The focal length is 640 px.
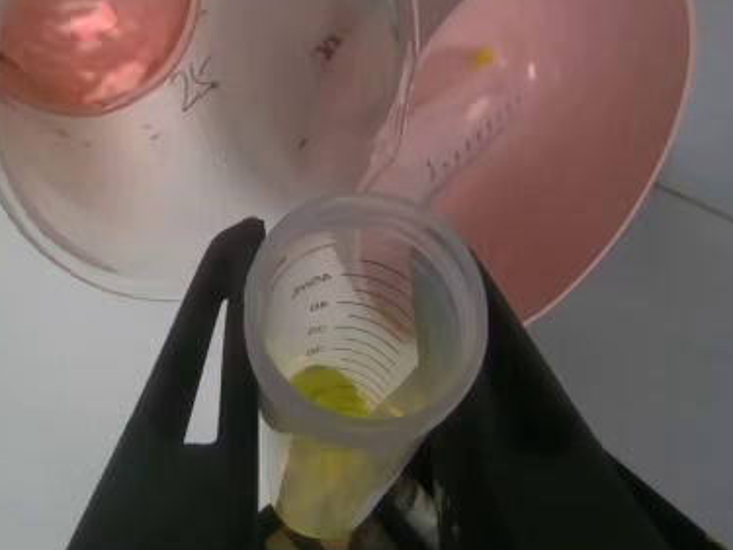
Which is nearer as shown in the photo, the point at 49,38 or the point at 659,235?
the point at 49,38

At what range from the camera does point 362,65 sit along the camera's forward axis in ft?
0.66

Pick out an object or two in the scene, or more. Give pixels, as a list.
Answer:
- beaker (192, 83)

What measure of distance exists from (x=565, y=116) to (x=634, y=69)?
0.107 feet

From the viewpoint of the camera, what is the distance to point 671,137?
0.851 feet

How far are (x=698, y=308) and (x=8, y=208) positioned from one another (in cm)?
41.3

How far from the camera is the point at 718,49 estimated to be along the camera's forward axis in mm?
316

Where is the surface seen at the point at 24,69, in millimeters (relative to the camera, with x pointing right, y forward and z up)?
(-100, 174, 60)

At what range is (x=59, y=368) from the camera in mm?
236

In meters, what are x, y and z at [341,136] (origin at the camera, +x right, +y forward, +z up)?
(-0.009, 0.203, 0.044)

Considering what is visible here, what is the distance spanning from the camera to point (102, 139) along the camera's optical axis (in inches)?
7.88

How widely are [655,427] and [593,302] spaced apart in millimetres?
92

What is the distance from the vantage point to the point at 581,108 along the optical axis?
10.70 inches

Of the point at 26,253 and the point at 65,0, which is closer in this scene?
the point at 65,0

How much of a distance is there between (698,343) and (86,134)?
399 mm

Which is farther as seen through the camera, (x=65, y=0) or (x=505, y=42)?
(x=505, y=42)

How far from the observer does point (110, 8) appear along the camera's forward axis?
179mm

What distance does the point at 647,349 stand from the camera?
455mm
